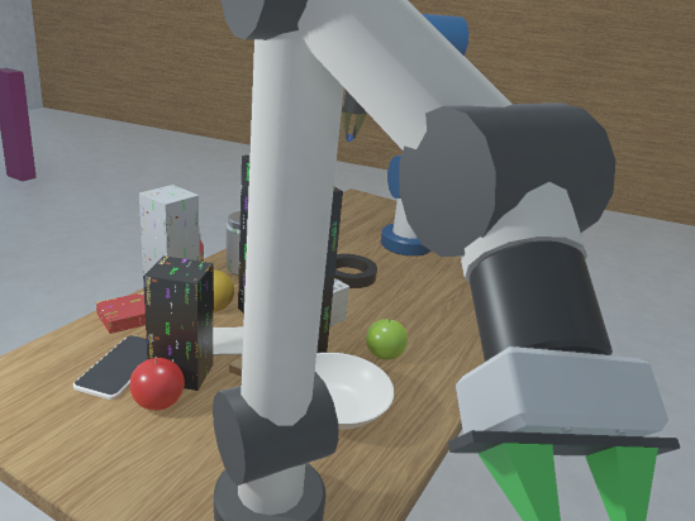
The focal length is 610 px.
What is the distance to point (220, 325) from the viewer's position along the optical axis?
1.051 metres

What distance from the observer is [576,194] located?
38.9 cm

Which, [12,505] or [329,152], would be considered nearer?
[329,152]

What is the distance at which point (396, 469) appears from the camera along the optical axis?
0.786m

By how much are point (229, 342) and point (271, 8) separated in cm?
67.9

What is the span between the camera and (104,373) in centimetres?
88.6

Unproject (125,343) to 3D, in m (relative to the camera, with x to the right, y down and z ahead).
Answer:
(-0.353, 0.132, 0.961)

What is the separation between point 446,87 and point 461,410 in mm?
202

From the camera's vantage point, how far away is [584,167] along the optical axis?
388mm

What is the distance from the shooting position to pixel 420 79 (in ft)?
1.304

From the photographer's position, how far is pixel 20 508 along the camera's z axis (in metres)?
1.388

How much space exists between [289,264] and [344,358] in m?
0.438

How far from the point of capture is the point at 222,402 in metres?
0.625

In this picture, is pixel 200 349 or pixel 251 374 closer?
pixel 251 374

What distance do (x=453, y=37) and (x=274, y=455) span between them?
937mm

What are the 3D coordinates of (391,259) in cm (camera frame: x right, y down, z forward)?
(9.8, -0.1, 136.7)

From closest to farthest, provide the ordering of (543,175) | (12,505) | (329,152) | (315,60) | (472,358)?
(543,175) → (315,60) → (329,152) → (472,358) → (12,505)

